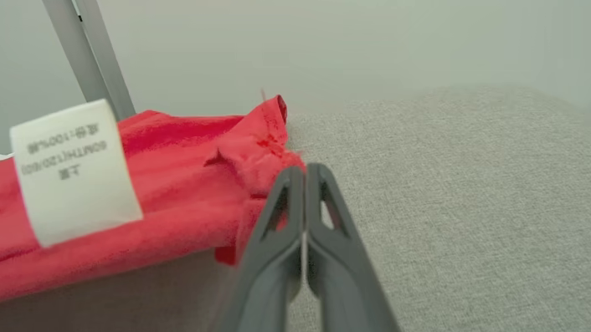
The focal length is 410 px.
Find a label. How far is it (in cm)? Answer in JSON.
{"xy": [72, 171], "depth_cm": 10.2}
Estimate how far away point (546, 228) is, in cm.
24.3
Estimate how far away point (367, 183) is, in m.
0.295
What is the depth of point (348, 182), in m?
0.298
